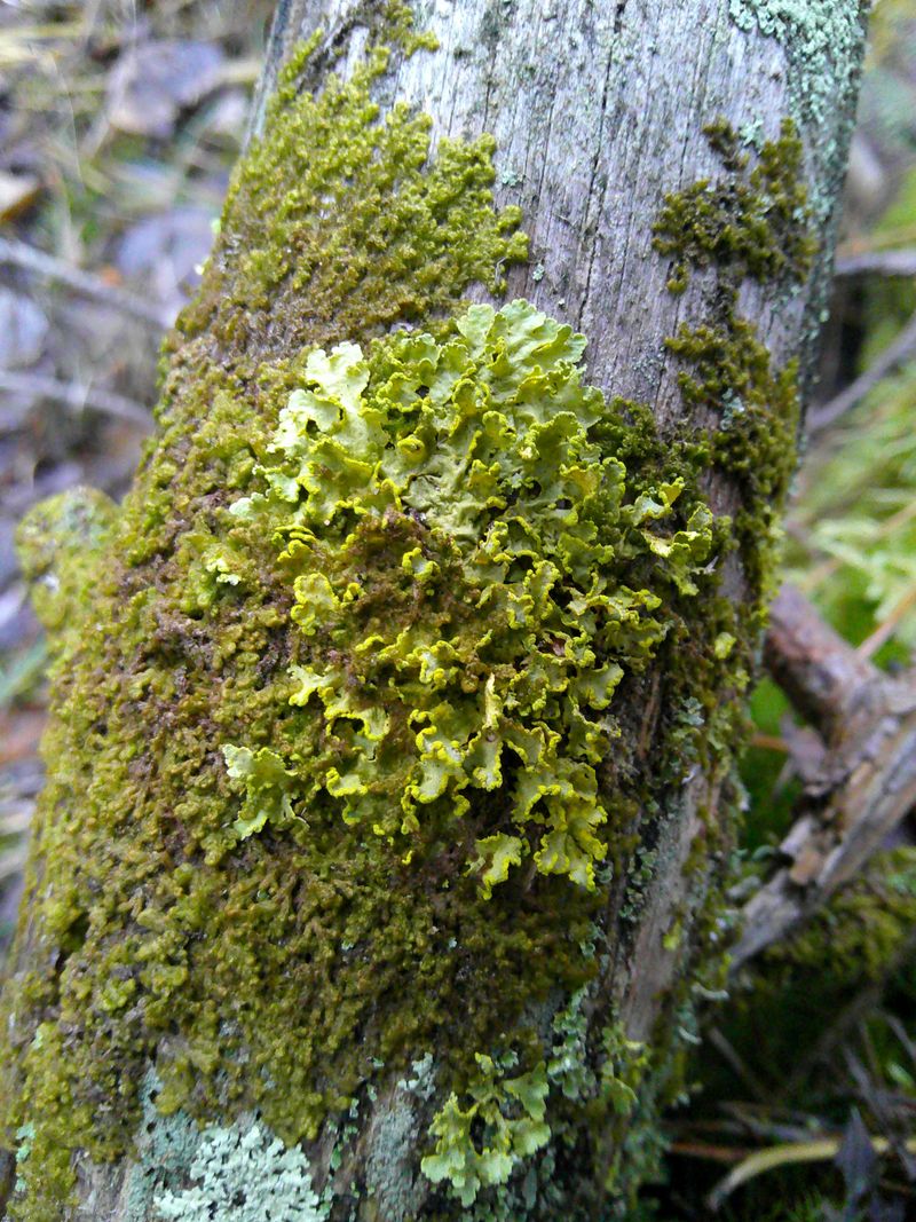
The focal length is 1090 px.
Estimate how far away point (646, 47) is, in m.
0.094
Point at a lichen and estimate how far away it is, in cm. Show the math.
Location: (495, 1126)
Opposite edges: (450, 1184), (542, 1064)
Span in pixels = √((542 - 450)² + (1184 - 1064)²) = 151 px
Actual span ≈ 1.2 cm
Depth = focal length · actual span / span in pixels = 1090 · 1.2 / 151 = 8.7 cm
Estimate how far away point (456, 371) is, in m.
0.089
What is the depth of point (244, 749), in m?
0.087
